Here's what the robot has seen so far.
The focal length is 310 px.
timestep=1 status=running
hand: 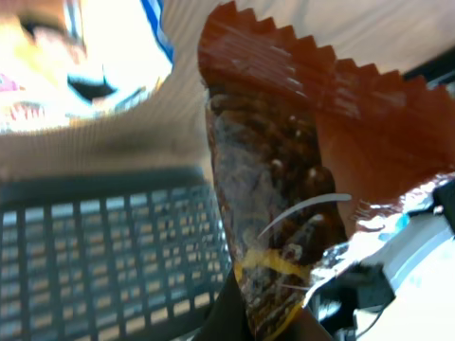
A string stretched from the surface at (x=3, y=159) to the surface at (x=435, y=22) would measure 43.5 cm.
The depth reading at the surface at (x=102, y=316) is 43.6 cm.
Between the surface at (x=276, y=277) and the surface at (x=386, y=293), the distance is 48.4 cm.
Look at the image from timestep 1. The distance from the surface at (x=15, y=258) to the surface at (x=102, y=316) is 13.6 cm.
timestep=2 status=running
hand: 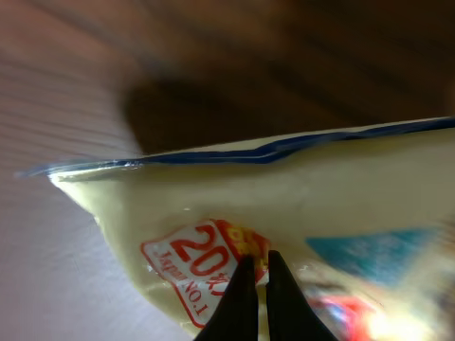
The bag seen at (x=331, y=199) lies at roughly 12.0 cm from the camera.
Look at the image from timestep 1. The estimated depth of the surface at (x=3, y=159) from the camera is 35.3 cm.
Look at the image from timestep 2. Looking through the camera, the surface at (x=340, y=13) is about 10.6 cm away.
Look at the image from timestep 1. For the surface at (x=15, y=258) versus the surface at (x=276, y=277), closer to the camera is the surface at (x=276, y=277).
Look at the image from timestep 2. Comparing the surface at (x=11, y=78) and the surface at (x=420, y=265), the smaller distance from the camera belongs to the surface at (x=11, y=78).
